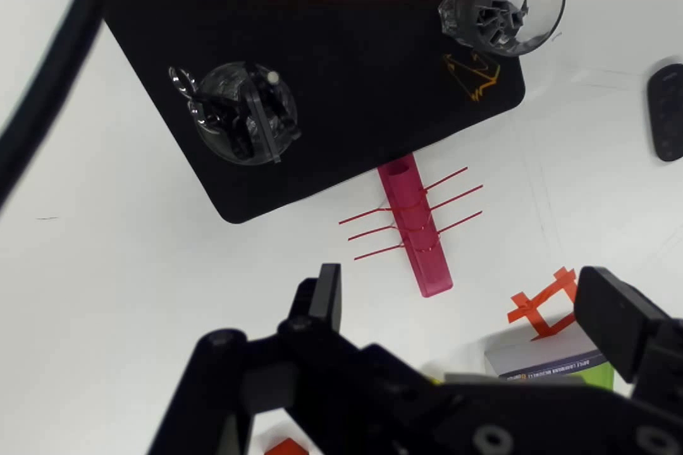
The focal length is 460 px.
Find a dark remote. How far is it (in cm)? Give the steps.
Position in the image: (670, 83)
Opposite edges: (667, 66), (675, 160)
Size in pixels = sqrt((675 - 667)**2 + (160 - 66)**2) = 94 px
True size ~ 11.9 cm
Distance = focal length * true size / size in pixels = 460 * 11.9 / 94 = 58.2 cm
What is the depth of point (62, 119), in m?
0.457
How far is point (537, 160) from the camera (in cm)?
55.5
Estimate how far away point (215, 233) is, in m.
0.527
